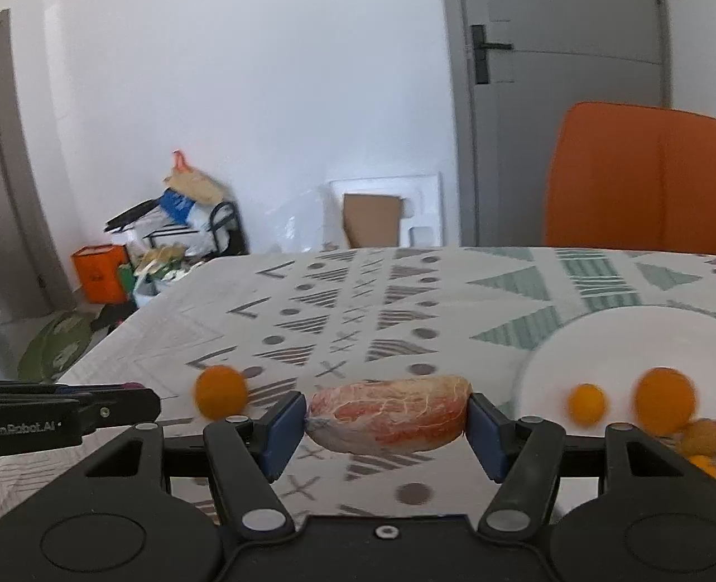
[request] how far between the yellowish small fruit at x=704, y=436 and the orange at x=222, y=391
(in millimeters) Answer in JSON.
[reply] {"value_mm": 292}
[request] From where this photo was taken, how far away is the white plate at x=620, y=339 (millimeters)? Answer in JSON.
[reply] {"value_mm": 238}
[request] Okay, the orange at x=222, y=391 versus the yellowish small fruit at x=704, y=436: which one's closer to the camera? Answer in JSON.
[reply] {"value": "yellowish small fruit"}
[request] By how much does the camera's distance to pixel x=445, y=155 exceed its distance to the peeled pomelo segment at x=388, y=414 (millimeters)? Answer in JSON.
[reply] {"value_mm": 1435}
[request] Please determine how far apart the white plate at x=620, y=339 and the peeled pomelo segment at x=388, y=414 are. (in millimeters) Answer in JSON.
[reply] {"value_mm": 206}
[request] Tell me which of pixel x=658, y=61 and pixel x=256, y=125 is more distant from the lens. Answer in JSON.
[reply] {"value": "pixel x=256, y=125"}
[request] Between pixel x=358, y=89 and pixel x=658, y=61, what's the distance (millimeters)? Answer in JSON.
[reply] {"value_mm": 1212}
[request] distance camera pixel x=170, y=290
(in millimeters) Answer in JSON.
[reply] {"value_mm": 484}
